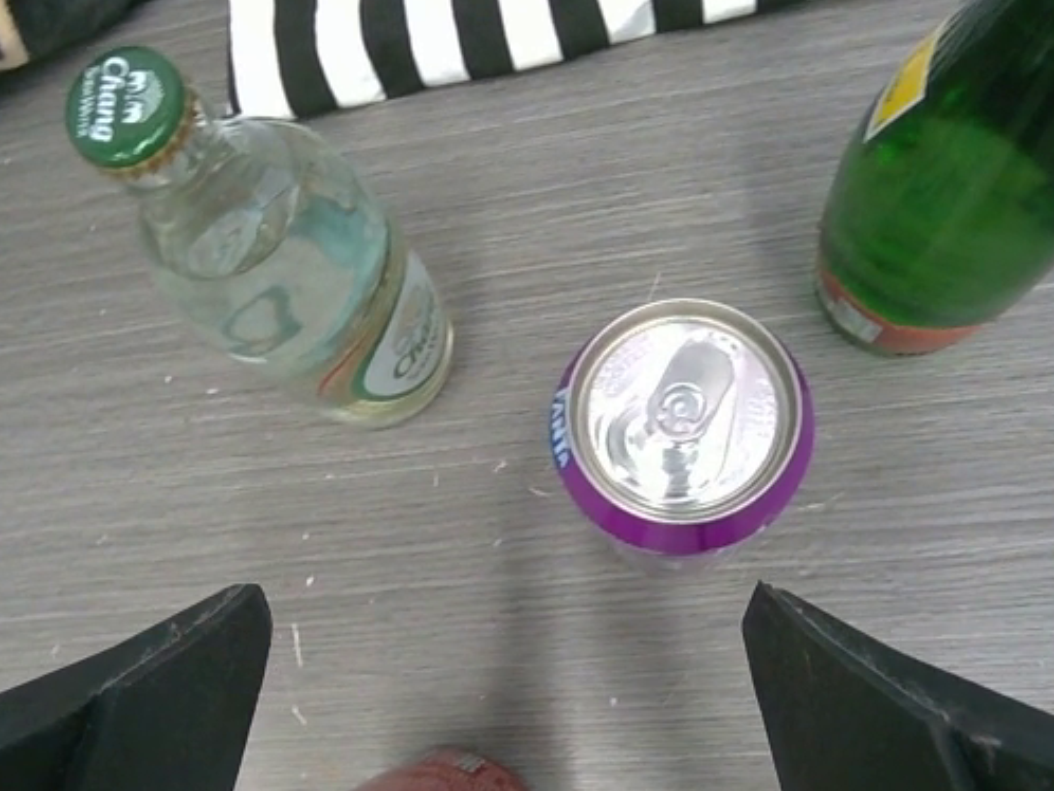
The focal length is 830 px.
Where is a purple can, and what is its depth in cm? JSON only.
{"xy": [680, 411], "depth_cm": 19.3}
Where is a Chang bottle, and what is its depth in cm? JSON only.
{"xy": [269, 246], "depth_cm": 20.3}
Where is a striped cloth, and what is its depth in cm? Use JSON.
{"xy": [312, 49], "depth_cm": 33.4}
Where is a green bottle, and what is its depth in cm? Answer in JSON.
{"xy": [989, 151], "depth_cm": 18.9}
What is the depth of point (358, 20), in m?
0.33
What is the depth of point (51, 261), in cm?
36.4
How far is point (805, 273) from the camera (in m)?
0.31
